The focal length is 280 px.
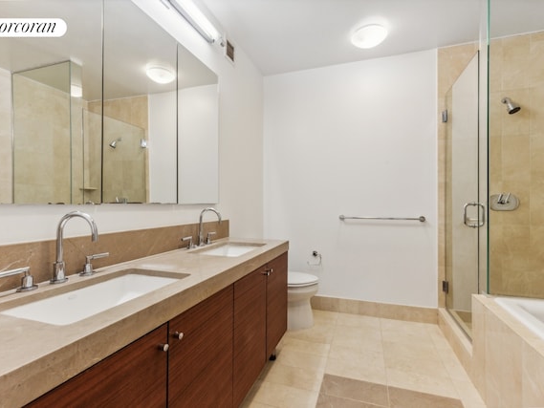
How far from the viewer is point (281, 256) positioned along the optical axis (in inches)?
71.7

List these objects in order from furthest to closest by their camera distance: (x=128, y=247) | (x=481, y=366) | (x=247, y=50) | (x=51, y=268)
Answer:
1. (x=247, y=50)
2. (x=481, y=366)
3. (x=128, y=247)
4. (x=51, y=268)

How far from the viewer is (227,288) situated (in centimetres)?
111

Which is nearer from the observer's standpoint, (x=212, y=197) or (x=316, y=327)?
(x=212, y=197)

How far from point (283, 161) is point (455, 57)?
1.69m

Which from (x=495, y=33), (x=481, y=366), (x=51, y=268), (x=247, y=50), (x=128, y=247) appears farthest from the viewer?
(x=247, y=50)

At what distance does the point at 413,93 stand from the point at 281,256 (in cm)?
186

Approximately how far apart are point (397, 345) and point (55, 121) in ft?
7.81

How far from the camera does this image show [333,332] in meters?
2.21

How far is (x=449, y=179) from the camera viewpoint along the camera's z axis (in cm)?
230

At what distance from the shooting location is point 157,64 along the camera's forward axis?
151cm

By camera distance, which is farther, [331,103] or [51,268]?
[331,103]

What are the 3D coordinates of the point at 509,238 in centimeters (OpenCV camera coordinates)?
(177, 26, 210)

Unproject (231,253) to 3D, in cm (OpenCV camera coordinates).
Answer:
(-26, 33, 182)

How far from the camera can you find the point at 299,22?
203cm

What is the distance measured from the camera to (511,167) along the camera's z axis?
82.4 inches

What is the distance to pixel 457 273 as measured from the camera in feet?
7.12

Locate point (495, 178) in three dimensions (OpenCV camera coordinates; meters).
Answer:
(1.66, -0.19, 2.09)

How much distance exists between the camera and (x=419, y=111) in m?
2.42

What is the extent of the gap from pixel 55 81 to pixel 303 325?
217 cm

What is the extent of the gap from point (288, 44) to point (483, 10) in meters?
1.31

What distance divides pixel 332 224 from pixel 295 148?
823mm

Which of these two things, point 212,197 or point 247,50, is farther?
point 247,50
